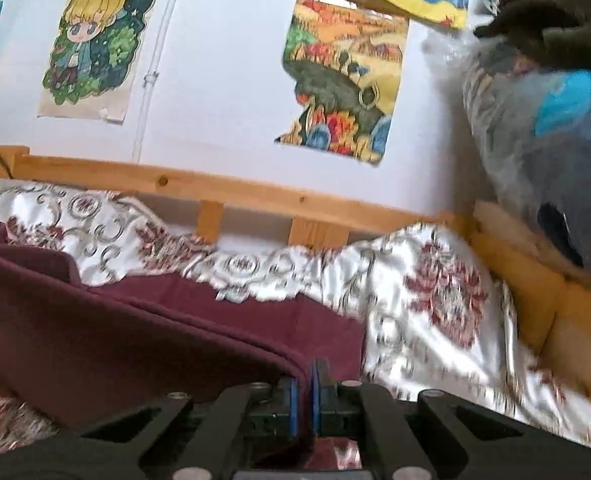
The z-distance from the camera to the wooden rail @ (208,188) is 0.729 m.
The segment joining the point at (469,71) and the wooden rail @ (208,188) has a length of 0.575 m.
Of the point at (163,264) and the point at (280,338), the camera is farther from the point at (163,264).
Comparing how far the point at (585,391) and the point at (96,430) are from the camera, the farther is the point at (585,391).
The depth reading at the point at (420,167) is 0.804 m.
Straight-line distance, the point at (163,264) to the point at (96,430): 0.617 m.
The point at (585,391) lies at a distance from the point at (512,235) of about 0.331 m.
